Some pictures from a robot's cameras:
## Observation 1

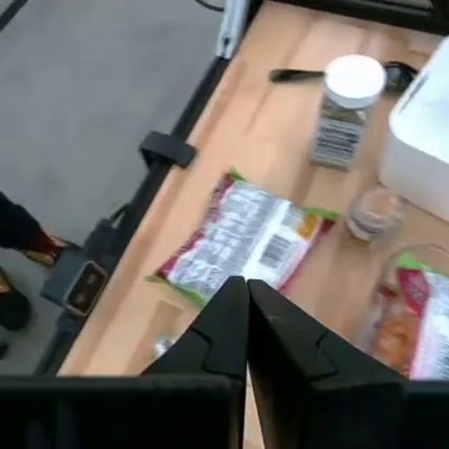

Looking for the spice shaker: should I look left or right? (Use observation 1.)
right
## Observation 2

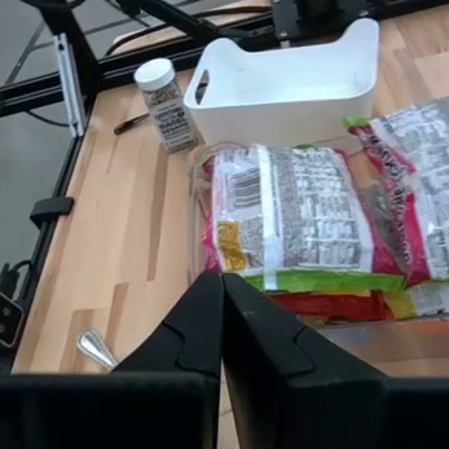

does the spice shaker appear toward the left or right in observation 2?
left
